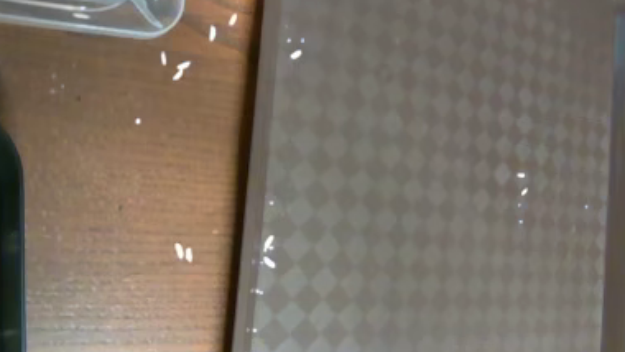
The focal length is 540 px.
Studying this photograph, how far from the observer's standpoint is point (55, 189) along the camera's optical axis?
216 mm

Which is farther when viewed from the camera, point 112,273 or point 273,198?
point 273,198

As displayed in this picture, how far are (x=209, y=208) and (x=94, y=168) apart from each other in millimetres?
54

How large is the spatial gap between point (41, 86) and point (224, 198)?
3.59 inches

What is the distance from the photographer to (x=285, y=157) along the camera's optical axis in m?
0.27

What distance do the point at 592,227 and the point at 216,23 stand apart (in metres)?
0.30

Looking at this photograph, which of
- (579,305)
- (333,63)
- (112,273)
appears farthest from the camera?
(579,305)

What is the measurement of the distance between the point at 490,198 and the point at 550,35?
0.13 metres

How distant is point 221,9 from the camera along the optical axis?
10.12 inches

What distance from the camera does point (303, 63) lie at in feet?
0.90

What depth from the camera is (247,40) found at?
0.26m

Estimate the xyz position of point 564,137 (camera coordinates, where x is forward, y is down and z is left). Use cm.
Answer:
(37.5, -2.6, -17.4)

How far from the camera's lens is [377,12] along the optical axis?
0.986 feet

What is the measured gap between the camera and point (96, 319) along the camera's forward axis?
221mm

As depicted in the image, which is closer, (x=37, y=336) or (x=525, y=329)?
(x=37, y=336)

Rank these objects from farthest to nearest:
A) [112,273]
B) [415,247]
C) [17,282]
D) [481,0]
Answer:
1. [481,0]
2. [415,247]
3. [112,273]
4. [17,282]

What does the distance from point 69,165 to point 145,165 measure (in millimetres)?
31

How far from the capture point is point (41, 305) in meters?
0.21

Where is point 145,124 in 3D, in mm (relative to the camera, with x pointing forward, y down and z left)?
(236, -23, 74)

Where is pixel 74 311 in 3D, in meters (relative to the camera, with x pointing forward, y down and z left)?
(0.217, 0.057, 0.099)

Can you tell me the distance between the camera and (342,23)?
0.947ft

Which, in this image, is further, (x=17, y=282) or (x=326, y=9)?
(x=326, y=9)

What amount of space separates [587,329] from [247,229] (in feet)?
0.89
